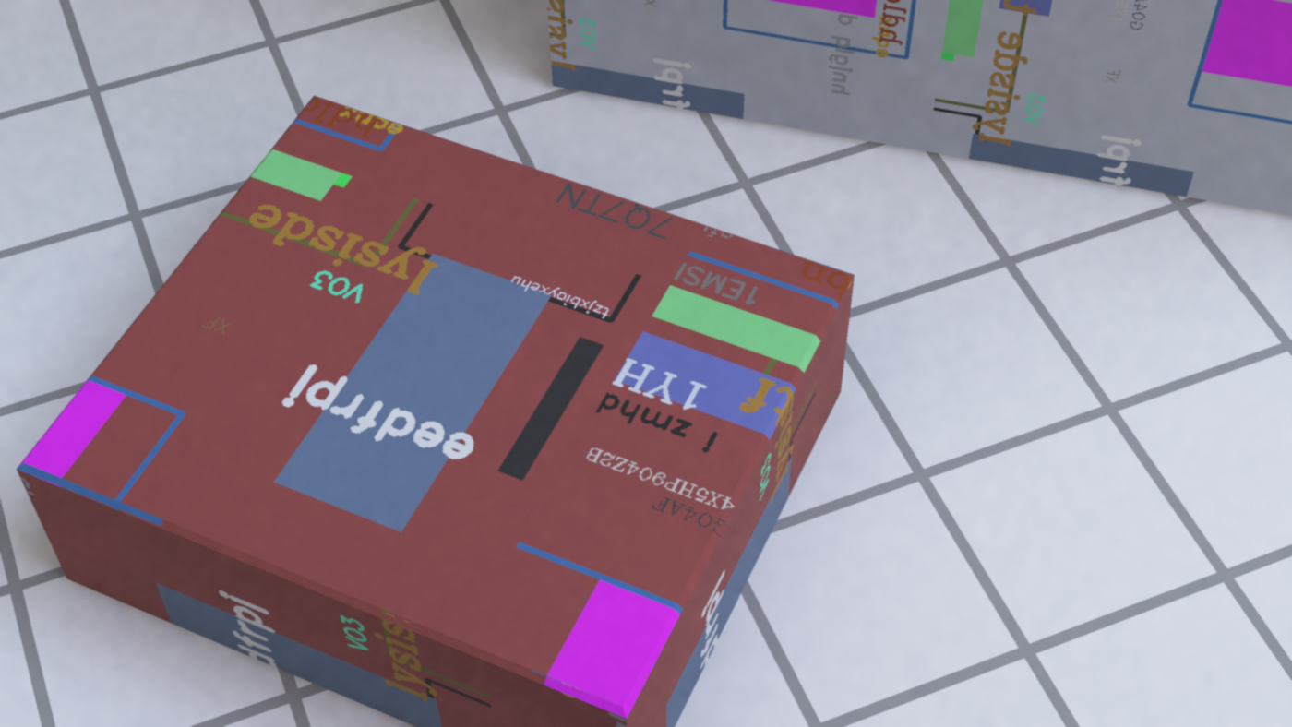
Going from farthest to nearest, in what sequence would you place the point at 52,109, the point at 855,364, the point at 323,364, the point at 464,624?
the point at 52,109 > the point at 855,364 > the point at 323,364 > the point at 464,624

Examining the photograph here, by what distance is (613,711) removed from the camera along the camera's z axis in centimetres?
22.0

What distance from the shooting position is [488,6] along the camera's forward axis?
0.333 meters

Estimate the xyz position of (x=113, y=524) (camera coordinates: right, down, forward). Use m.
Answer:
(-0.066, 0.020, 0.241)

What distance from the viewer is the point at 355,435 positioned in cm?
24.3

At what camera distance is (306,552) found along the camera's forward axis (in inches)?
9.15

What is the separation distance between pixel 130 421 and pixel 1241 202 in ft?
0.560

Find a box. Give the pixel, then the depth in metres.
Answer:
(448,433), 0.243 metres

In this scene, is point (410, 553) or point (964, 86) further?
point (964, 86)

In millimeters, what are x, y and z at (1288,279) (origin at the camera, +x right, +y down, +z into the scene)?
(97, -13, 294)

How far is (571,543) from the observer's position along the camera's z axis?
23.3 cm

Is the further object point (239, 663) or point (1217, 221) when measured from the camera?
point (1217, 221)

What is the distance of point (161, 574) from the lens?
24.6cm

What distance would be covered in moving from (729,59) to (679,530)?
3.90 inches

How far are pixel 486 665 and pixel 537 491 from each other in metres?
0.024

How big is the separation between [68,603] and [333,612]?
0.161ft

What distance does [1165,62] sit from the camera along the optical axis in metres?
0.284

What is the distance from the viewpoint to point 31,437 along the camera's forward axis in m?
0.277
